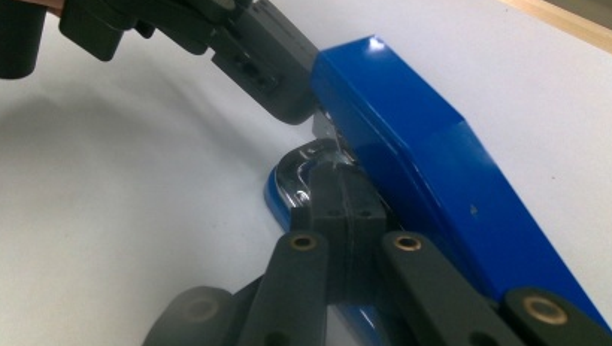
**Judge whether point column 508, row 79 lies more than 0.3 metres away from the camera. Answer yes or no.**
no

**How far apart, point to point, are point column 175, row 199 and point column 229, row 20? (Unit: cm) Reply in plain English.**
The direct distance between point column 175, row 199 and point column 229, row 20 works out to 7 centimetres.

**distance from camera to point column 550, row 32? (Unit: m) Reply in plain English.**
The estimated depth of point column 550, row 32 from the camera is 0.24 metres.

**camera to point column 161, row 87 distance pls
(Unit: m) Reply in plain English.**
Along the camera's viewing axis, point column 161, row 87 is 0.17 metres out.

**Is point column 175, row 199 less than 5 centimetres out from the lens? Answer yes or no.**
no

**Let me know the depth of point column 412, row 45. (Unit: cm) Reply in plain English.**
The distance from the camera to point column 412, row 45 is 22 centimetres.

